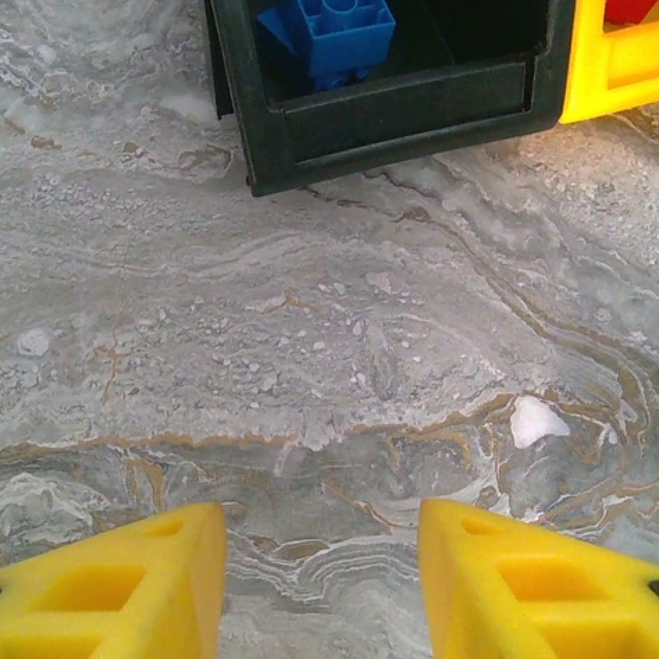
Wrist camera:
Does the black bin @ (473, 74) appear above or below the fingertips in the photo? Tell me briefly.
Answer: In the photo, the black bin @ (473, 74) is above the fingertips.
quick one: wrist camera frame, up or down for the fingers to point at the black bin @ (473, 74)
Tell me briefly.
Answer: Direction: up.
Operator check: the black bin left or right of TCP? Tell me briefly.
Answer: right
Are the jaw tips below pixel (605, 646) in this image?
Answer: No.
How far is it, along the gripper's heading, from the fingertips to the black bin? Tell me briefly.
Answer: 140 mm from the fingertips.
